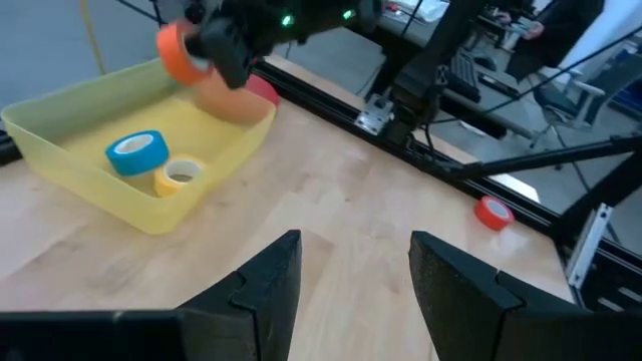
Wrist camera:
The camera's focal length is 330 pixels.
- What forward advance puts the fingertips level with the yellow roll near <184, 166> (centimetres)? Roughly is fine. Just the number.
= 28
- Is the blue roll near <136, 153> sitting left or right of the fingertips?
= left
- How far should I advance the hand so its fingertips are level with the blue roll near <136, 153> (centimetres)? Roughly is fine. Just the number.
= 25
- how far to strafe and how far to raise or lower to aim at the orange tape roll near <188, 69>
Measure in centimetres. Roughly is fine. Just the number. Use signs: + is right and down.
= [-14, -5]
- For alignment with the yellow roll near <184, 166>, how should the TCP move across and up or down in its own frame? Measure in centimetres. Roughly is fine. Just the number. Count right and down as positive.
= [-18, 6]
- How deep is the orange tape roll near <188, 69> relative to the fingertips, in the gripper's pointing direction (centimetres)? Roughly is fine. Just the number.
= 23
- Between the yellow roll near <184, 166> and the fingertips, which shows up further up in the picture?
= the yellow roll near <184, 166>
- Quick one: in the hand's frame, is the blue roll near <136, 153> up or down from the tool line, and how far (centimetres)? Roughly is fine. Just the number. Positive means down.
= 3
